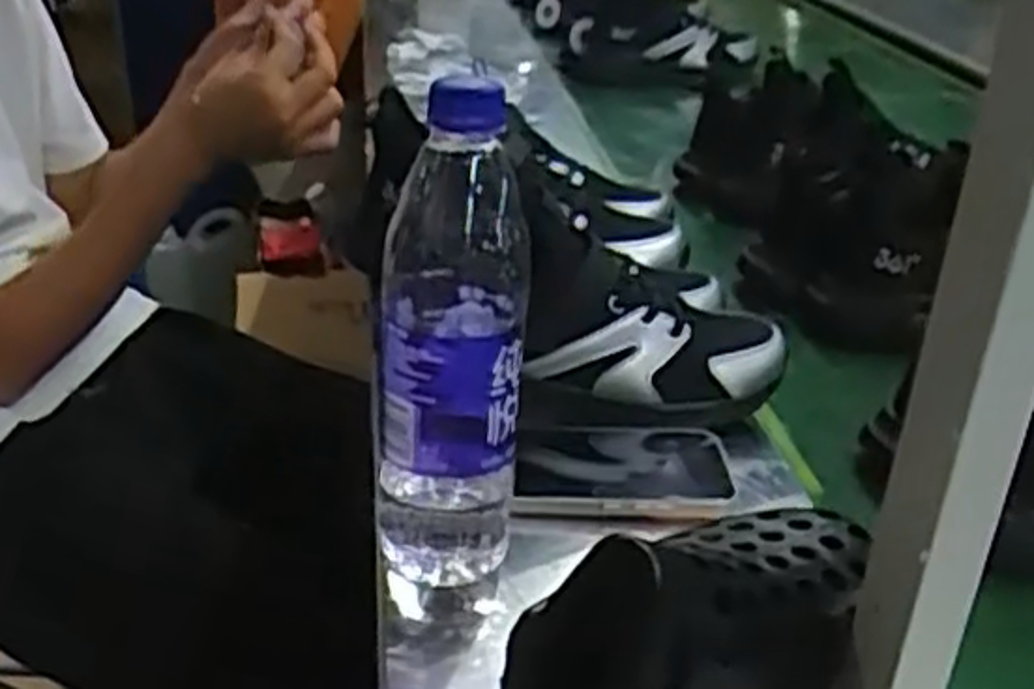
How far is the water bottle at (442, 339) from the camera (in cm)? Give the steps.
Edge pixels: (452, 73), (452, 592)
Physical span ~ 23.5 cm
Span in the image = 592 - 73 = 519 px
Focal length ~ 1200 px
Depth = focal length * physical span / span in the image = 1200 * 23.5 / 519 = 54.3 cm
